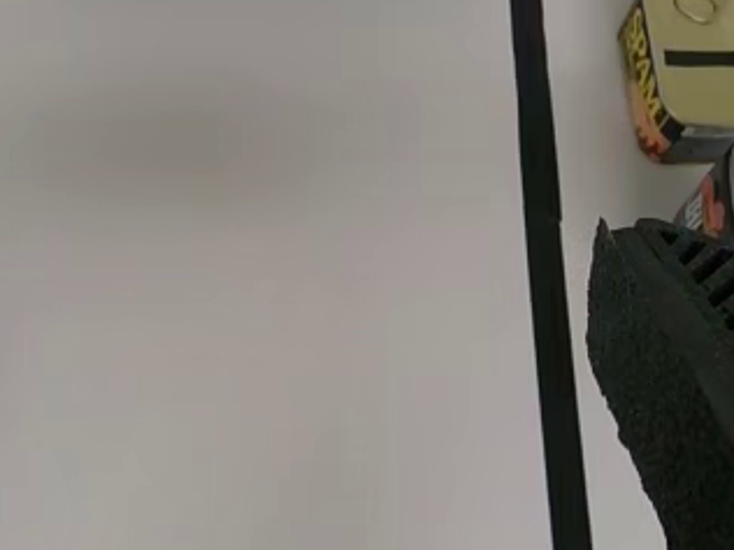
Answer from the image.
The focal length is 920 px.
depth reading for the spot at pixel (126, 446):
17.0 inches
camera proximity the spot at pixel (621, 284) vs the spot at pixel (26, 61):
the spot at pixel (621, 284)
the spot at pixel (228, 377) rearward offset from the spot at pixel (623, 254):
13.4 inches
